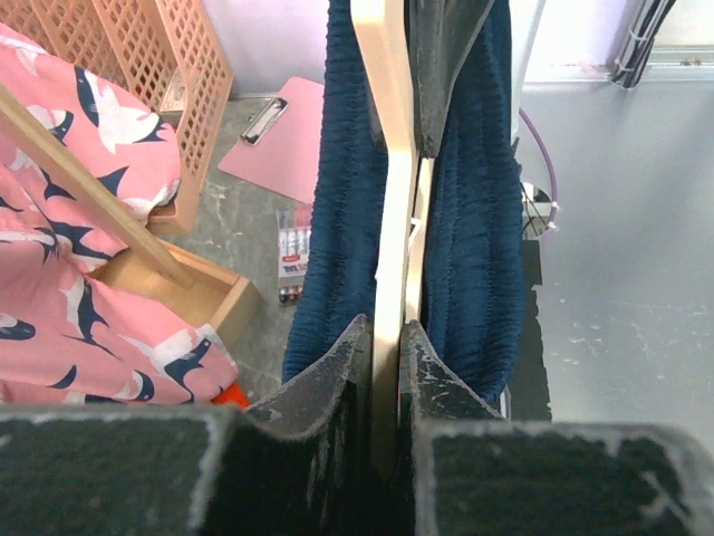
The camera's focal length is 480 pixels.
Which side would I find the navy fabric at (472, 318) on relative to my fingers, left or right? Tell me briefly. My answer: right.
How far does the arm still need to advance before the fingertips are even with the navy fabric at (472, 318)? Tell me briefly. 2.0 cm forward.
